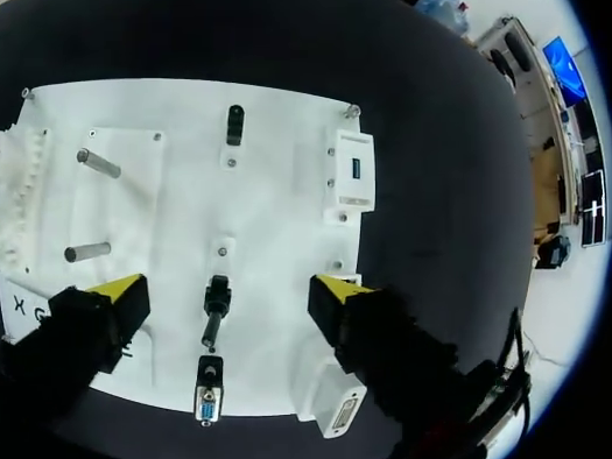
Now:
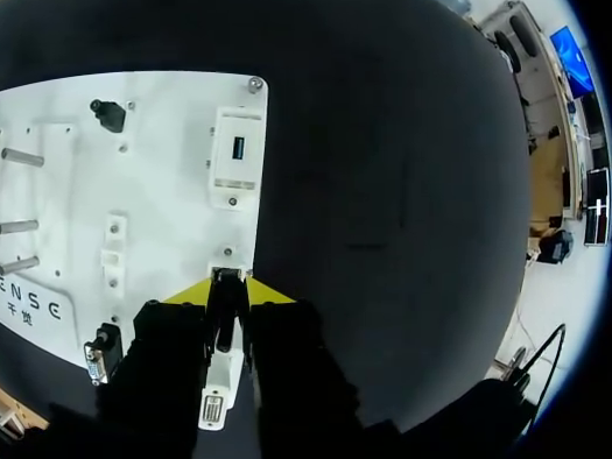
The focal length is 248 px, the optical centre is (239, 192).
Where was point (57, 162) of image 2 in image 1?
[141, 173]
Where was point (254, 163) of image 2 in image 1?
[369, 183]
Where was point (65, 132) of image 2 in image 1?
[153, 139]
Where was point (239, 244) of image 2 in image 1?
[345, 256]
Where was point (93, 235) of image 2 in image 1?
[189, 259]
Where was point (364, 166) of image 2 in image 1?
[426, 184]
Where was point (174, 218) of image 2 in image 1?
[288, 236]
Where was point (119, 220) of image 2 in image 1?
[229, 242]
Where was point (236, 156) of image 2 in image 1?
[354, 176]
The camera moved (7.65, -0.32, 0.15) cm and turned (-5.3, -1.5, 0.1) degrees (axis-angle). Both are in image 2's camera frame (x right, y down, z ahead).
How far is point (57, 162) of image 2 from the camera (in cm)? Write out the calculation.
Same point in image 1: (141, 173)
Lens distortion: too large to triangulate
Estimated depth ≈ 14.8 cm
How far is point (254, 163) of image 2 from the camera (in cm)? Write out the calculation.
Same point in image 1: (369, 183)
Lens distortion: too large to triangulate
Estimated depth ≈ 13.4 cm
